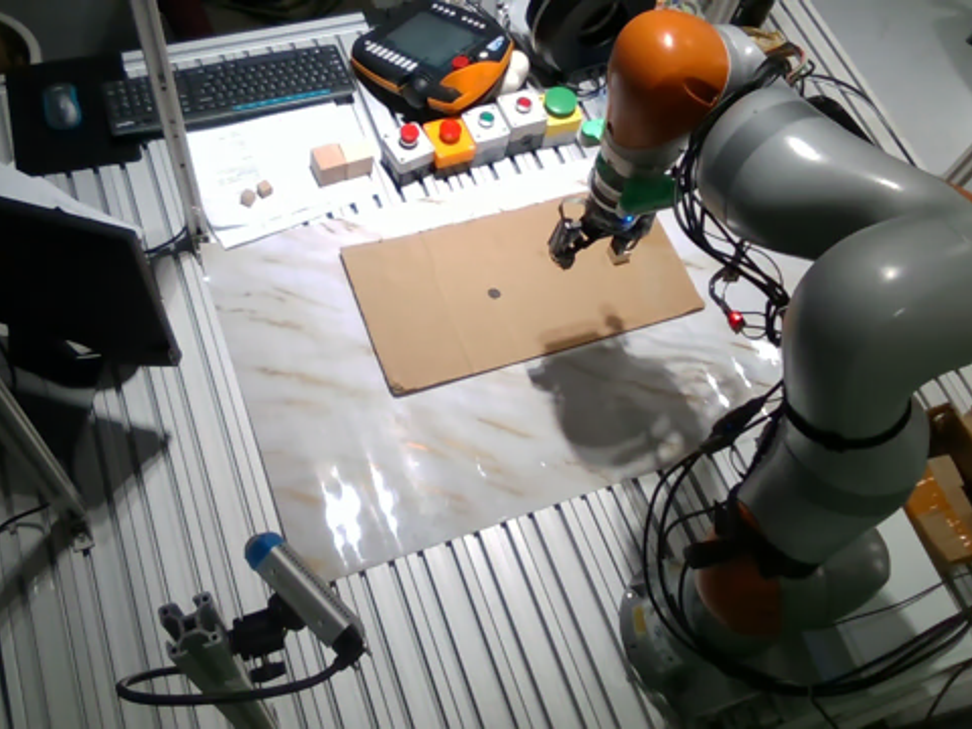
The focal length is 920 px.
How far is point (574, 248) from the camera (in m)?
1.273
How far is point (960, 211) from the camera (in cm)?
74.4
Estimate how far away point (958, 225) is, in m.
0.723
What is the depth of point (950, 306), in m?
0.697
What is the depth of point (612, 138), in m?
1.074
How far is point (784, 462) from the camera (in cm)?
88.9
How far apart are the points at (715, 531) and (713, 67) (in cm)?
48.7
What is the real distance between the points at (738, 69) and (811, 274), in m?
0.354
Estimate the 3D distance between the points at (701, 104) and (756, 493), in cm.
41.2
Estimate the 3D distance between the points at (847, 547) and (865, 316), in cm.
29.9
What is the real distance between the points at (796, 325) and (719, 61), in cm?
36.0
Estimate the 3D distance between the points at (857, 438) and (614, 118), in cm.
45.7
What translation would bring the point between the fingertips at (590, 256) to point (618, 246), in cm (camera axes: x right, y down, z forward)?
4.2, -1.5, 0.3
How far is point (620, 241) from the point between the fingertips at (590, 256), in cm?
4.8
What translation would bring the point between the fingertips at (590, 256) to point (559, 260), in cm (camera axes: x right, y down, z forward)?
-4.8, 1.0, -3.2
